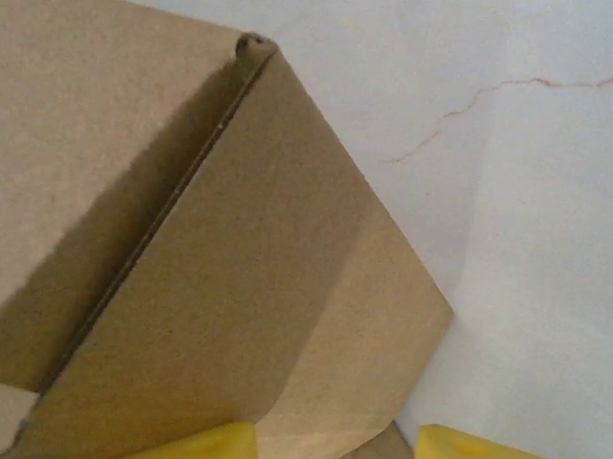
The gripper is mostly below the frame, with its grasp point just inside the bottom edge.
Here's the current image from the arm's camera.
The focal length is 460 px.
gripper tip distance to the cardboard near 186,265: 51 millimeters.
